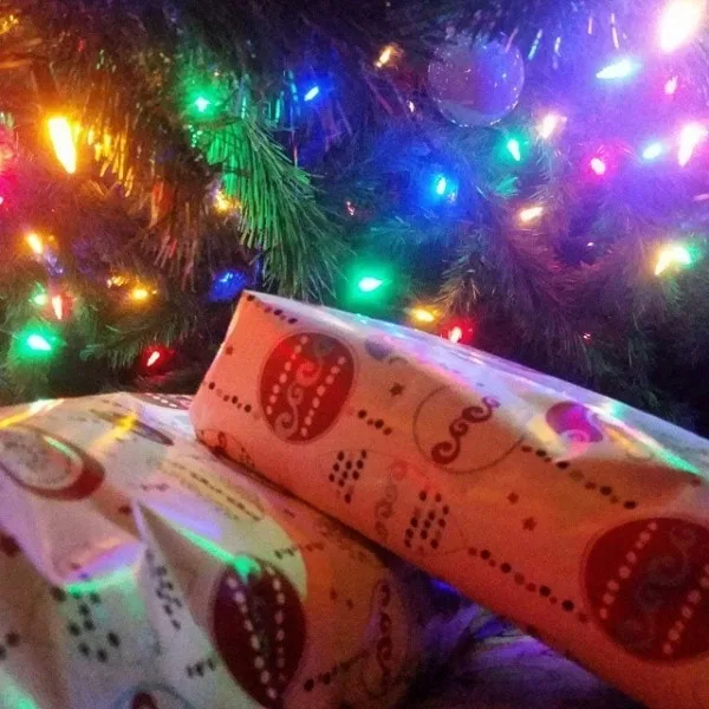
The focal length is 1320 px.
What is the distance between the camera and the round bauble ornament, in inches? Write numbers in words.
thirty-five inches

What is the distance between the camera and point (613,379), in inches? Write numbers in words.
forty-six inches

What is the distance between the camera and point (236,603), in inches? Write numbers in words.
twenty-five inches

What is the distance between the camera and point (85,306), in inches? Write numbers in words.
forty-two inches

